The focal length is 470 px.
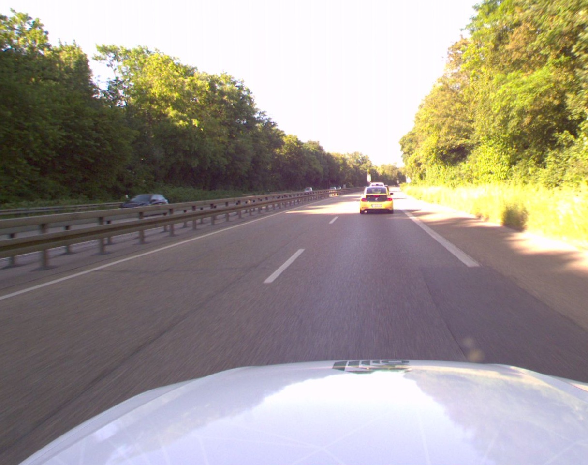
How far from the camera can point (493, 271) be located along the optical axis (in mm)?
7736

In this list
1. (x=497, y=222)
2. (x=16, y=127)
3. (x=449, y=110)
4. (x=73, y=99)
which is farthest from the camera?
(x=73, y=99)

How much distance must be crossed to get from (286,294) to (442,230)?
9.63 m

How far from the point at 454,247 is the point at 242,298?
6.23 m

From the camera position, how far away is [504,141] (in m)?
27.3

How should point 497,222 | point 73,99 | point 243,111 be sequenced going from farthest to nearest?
point 243,111
point 73,99
point 497,222

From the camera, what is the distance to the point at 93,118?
3894 cm

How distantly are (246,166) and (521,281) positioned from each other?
67.0m

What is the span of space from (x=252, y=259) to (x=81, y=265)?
3225 mm

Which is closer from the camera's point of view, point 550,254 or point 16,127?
point 550,254

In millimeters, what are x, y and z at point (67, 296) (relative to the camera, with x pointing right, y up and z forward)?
(-3061, -829, 7212)

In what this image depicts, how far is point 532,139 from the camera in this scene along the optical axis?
25.3 m

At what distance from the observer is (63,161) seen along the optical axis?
37.2m

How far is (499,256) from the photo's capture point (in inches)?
372

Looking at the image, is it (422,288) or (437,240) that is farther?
(437,240)

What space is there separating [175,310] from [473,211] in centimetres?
1925

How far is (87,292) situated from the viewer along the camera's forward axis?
7.41 metres

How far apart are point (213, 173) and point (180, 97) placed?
15.7m

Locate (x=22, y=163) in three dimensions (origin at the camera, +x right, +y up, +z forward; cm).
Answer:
(-1711, 455, 3290)

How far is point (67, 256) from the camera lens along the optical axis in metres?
12.8

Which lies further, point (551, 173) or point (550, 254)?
point (551, 173)

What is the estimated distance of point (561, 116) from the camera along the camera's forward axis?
21448mm

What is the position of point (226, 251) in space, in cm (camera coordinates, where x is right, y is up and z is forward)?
(-145, -39, 1122)
